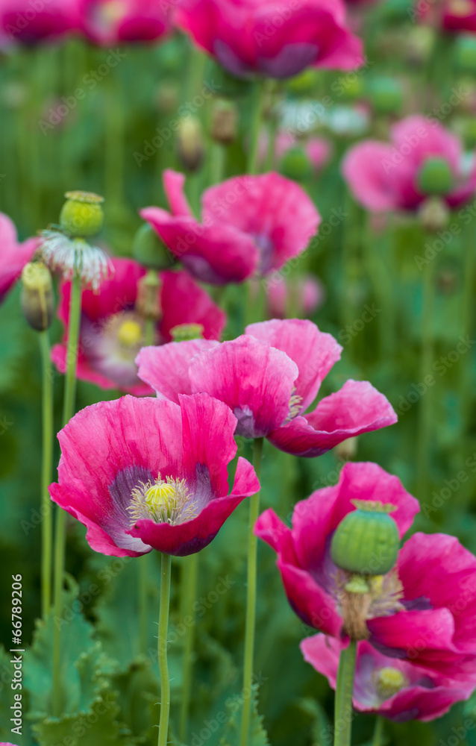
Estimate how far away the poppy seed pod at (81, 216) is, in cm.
153.3
